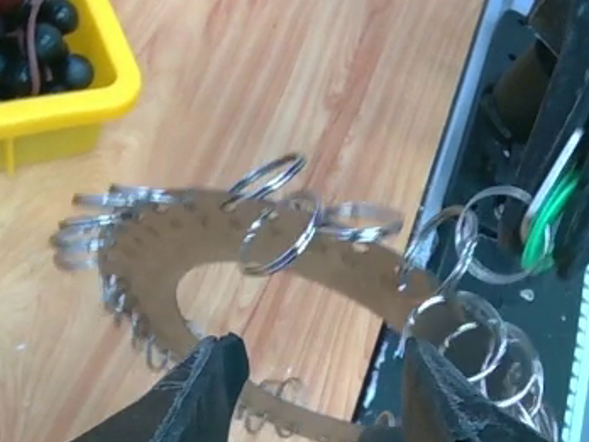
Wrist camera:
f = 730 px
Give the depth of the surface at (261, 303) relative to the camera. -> 15.2 in
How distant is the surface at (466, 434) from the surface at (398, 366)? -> 12.0 in
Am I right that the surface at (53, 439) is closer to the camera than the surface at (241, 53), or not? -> yes
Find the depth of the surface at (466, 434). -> 3.7 in
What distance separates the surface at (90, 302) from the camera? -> 14.0 in
